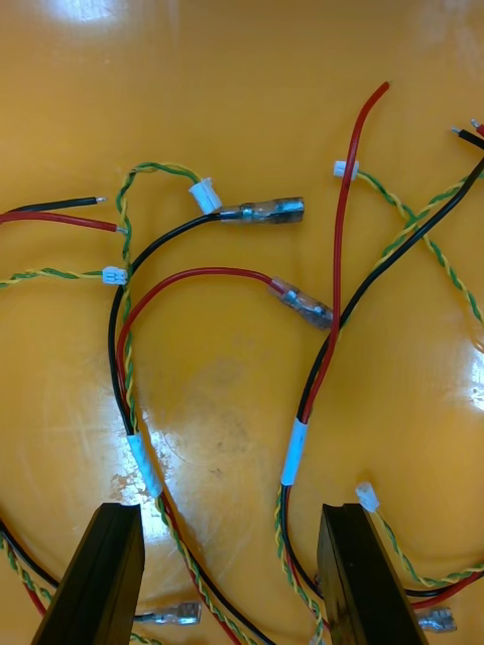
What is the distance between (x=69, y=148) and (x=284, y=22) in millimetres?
63

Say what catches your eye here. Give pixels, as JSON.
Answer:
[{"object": "red cable", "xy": [312, 399]}]

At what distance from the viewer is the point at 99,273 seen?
0.347 feet

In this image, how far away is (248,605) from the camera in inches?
5.89

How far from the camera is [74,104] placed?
0.332 ft

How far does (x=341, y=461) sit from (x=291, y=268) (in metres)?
0.067

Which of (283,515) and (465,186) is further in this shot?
(283,515)

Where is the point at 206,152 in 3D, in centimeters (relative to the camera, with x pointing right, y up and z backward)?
(-0.7, 4.5, -10.5)

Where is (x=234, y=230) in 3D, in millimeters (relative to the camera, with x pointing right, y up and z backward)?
(0, 25, -110)

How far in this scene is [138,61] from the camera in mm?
99

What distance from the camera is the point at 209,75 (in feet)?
0.328

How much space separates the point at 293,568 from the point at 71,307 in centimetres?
12.0

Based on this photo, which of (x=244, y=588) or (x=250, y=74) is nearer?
(x=250, y=74)

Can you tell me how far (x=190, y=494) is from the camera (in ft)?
0.443

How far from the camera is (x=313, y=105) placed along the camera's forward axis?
10.2 centimetres

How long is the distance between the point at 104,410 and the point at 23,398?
0.025 m

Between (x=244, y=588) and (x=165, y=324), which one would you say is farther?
(x=244, y=588)

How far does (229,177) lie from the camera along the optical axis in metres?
0.107
